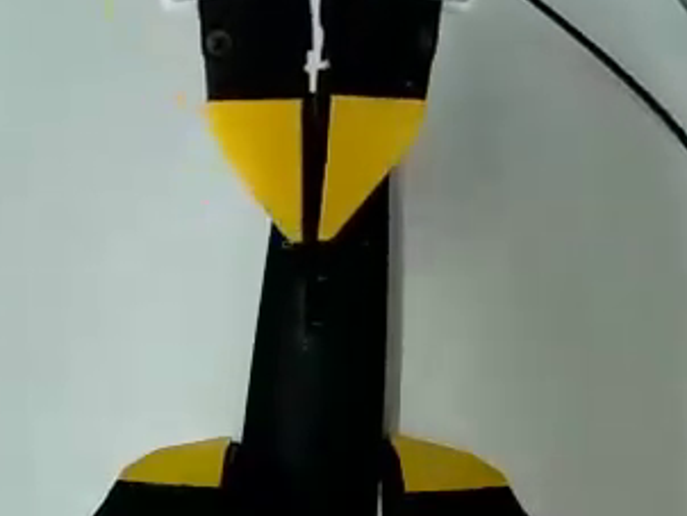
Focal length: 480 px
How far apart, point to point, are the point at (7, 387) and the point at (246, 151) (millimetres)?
128 millimetres
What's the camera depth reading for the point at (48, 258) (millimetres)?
162 millimetres
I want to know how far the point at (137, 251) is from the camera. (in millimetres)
164 millimetres
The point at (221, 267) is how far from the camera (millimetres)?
160 millimetres
